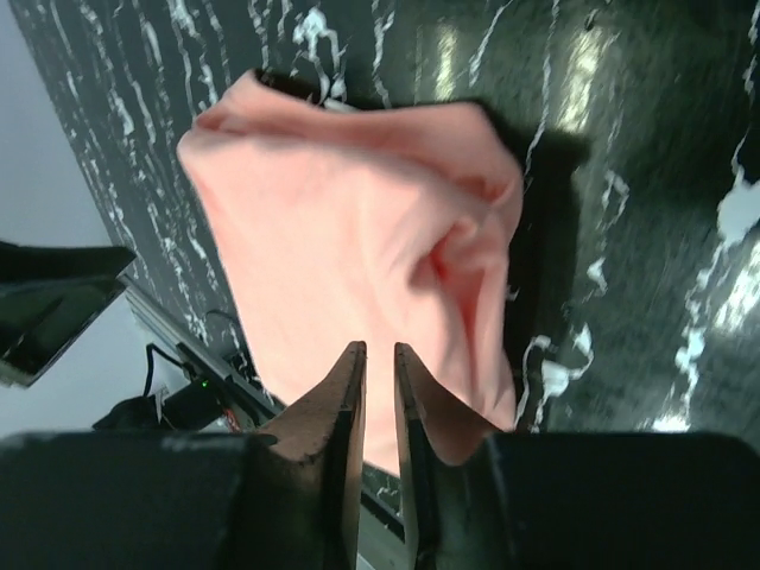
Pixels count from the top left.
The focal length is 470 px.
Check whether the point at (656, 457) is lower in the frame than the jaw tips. yes
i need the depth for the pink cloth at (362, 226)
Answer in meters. 0.19 meters
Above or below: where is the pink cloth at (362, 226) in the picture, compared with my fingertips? above
